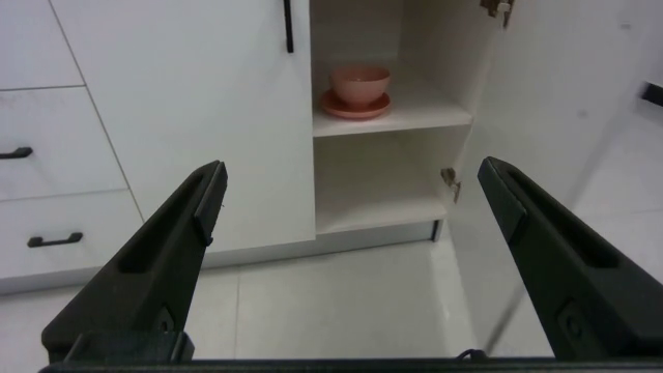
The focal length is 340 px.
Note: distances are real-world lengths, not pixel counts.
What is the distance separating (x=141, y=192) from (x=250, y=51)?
1.258ft

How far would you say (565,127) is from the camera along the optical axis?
1.918ft

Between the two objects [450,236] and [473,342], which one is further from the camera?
[450,236]

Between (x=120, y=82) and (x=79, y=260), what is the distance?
1.548 ft

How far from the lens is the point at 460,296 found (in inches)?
35.15

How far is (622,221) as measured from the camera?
21.70 inches

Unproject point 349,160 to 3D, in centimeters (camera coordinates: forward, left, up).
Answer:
(111.8, -5.6, 10.2)

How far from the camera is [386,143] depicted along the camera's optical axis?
118.2 centimetres

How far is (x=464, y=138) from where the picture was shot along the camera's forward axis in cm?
83.3

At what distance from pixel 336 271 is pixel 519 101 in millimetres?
605

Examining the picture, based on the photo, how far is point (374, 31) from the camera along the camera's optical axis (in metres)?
1.120

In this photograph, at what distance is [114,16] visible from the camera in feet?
1.792

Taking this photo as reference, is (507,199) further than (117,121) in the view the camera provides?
No

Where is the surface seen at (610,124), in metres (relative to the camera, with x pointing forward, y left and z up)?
(0.516, -0.421, 0.101)

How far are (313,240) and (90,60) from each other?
0.634m

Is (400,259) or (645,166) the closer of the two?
(645,166)

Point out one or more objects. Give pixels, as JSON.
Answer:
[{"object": "bowl", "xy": [361, 82]}]

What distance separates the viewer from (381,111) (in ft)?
2.631
